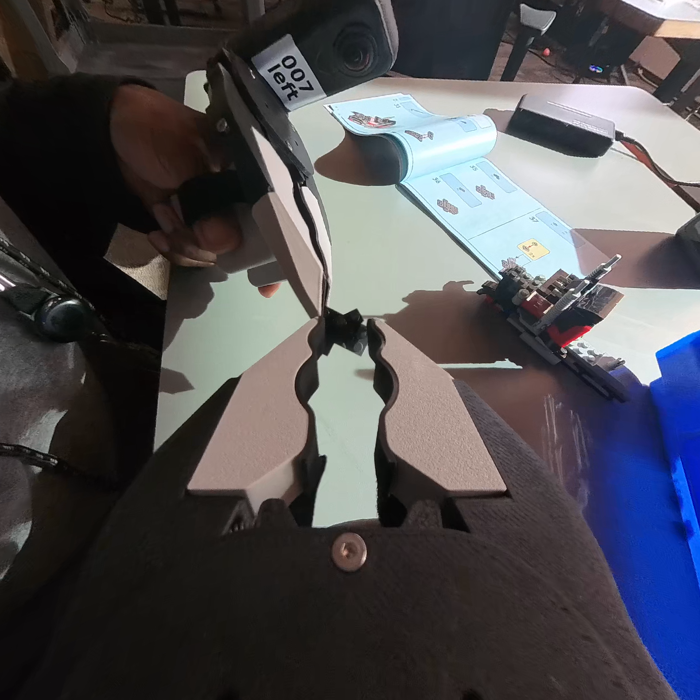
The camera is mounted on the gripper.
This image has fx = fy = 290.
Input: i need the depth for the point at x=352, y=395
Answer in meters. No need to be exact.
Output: Around 0.20 m.
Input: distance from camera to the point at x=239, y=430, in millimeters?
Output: Around 77 mm.
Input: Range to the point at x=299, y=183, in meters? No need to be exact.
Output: Around 0.19 m.
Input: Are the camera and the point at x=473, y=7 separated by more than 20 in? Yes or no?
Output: Yes.
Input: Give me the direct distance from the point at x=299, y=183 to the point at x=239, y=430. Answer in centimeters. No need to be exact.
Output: Around 18 cm.
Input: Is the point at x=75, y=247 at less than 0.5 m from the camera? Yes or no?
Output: Yes.
